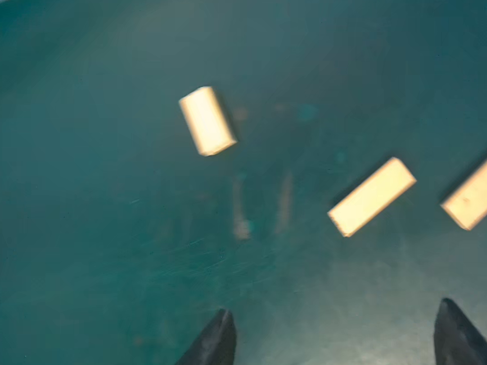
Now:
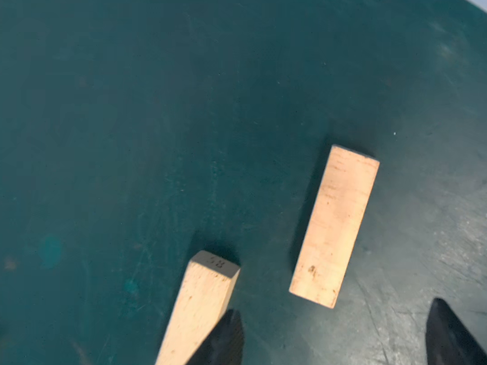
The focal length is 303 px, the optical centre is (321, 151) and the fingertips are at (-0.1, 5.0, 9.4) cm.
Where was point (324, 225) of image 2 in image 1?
[485, 180]
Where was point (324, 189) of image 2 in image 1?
out of view
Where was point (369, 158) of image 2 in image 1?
out of view
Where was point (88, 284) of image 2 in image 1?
[315, 142]
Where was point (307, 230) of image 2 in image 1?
[473, 177]
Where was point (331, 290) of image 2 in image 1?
[472, 218]
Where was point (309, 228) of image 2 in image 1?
[475, 177]
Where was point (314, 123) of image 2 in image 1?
out of view
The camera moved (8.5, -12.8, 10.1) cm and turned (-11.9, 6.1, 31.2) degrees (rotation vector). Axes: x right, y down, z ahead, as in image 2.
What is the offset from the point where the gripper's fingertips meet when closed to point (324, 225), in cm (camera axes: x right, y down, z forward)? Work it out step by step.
In image 1: (485, 180)
Lens distortion: small
Corrected for the turn = (485, 180) rotated by (11.9, -6.1, -31.2) degrees = (426, 41)
Parallax in y = 41 − 225 = -184 px
Pixels from centre = 41 − 151 = -110 px
Depth = (focal length × move down − pixels from centre × move ahead) ÷ parallax = (303 × (-12.8) − (-110) × 10.1) ÷ (-184) = (-3878.4 − (-1111)) ÷ (-184) = -2767.4 ÷ (-184) = 15.0 cm
Right of the camera ≈ 0.2 cm
Down from the camera ≈ 3.5 cm
Offset = (right, down, depth) − fingertips = (0.2, 3.5, 15.0) − (-0.1, 5.0, 9.4) = (0.3, -1.5, 5.6) cm
Between the fingers? no
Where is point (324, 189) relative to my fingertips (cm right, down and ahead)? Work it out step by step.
In image 1: out of view, so can't triangulate
Estimated depth ≈ 15.1 cm
Right of the camera = (x − centre x) × depth ÷ focal length = (324 − 321) × 15.1 ÷ 303 = 0.1 cm
Down from the camera = (y − centre y) × depth ÷ focal length = (189 − 151) × 15.1 ÷ 303 = 1.9 cm
Offset = (right, down, depth) − fingertips = (0.1, 1.9, 15.1) − (-0.1, 5.0, 9.4) = (0.2, -3.1, 5.7) cm
Between the fingers? no
